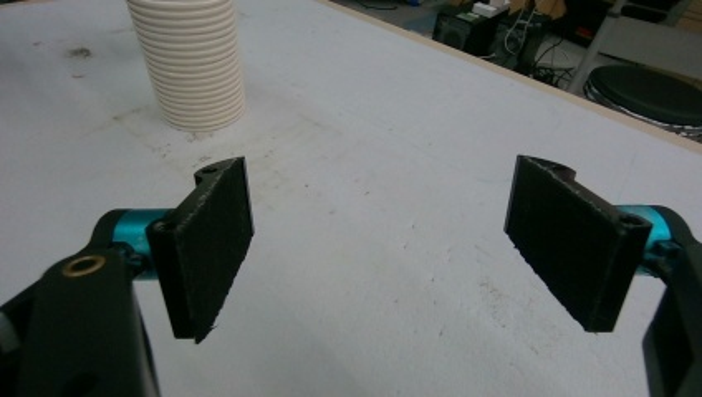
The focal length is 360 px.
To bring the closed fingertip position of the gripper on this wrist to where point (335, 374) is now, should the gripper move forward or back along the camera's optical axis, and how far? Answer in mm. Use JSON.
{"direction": "forward", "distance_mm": 59}

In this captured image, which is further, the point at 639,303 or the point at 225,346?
the point at 639,303

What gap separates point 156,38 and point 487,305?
10.86 inches

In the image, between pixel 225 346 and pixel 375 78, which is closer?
pixel 225 346

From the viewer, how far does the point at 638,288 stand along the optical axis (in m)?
0.220

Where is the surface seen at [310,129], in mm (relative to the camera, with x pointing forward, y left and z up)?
(312, 34, 60)

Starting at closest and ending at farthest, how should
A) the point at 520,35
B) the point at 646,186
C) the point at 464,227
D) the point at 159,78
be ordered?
1. the point at 464,227
2. the point at 159,78
3. the point at 646,186
4. the point at 520,35

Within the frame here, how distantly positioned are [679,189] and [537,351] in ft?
0.732

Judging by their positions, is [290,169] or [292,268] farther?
[290,169]

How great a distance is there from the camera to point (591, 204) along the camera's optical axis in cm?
8.1

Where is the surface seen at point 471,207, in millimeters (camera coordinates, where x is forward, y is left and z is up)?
(260, -88, -6)

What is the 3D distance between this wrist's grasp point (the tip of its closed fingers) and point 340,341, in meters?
0.097

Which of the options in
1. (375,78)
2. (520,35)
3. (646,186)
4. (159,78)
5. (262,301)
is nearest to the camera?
(262,301)

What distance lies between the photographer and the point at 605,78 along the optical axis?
34.38 inches

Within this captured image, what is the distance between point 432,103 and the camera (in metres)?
0.364

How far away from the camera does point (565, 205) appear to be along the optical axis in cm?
8.9

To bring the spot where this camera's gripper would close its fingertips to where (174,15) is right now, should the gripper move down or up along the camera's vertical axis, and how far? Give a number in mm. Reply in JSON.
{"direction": "up", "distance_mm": 130}

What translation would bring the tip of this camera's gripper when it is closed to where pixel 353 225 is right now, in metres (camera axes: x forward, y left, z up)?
(0.127, 0.006, -0.009)

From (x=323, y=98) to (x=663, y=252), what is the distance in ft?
1.019

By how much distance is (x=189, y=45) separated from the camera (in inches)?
9.88

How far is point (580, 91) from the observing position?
1578 millimetres

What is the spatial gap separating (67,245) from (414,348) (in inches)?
8.16

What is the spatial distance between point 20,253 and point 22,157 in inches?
3.77

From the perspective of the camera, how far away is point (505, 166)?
299 millimetres

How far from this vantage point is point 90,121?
0.295m

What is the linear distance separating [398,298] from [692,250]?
0.144m

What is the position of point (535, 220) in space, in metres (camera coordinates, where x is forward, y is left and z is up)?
(0.101, -0.053, -0.006)
